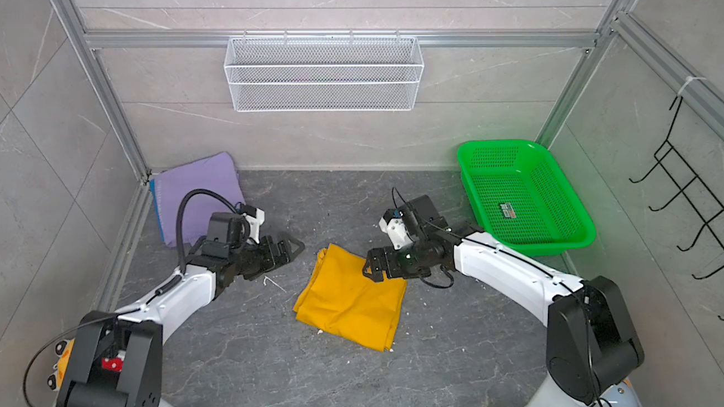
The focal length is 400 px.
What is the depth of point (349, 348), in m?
0.888
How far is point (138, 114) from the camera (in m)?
1.115
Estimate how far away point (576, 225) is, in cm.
101.9
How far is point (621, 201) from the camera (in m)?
0.926
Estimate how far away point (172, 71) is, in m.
1.015
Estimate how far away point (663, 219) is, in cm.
80.3
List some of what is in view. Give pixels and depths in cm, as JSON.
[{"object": "white wire mesh basket", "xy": [255, 82], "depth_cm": 89.8}]
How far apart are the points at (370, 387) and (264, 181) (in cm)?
64.1
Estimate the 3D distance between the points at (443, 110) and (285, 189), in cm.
49.8
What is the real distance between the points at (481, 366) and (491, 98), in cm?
67.6
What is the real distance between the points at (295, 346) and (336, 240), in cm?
30.0
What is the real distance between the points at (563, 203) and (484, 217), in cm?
24.4
